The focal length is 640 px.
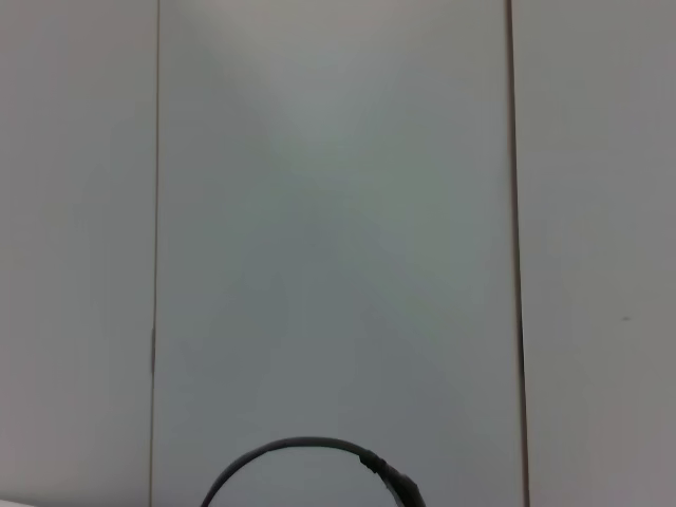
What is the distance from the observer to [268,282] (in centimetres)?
63.2

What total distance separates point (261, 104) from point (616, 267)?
1.194ft

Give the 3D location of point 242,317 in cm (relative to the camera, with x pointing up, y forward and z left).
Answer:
(-6.3, 64.2, 10.3)

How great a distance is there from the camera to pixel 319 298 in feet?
2.000

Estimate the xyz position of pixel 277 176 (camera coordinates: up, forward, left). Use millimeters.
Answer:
(77, 633, 67)

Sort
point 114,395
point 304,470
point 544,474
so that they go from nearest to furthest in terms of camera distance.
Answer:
point 544,474
point 304,470
point 114,395

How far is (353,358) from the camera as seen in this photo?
59.3 centimetres

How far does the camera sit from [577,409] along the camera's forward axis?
1.688 ft

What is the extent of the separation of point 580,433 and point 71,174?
59.3 cm

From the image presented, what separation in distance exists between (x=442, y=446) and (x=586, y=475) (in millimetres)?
117

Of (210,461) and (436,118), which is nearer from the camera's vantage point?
(436,118)

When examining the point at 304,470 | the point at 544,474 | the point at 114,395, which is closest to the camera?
the point at 544,474

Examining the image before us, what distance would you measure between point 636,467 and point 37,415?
2.042 ft

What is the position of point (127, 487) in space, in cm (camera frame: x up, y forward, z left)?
(-24.7, 68.5, 23.1)

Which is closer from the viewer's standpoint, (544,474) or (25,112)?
(544,474)

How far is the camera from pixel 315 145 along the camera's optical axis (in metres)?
0.618

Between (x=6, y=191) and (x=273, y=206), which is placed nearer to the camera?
(x=273, y=206)

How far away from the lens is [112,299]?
70.6 centimetres

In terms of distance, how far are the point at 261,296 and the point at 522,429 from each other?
10.70 inches

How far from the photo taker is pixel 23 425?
0.743m

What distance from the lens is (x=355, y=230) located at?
598 mm

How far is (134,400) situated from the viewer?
2.257ft

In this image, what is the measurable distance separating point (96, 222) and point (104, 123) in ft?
0.365
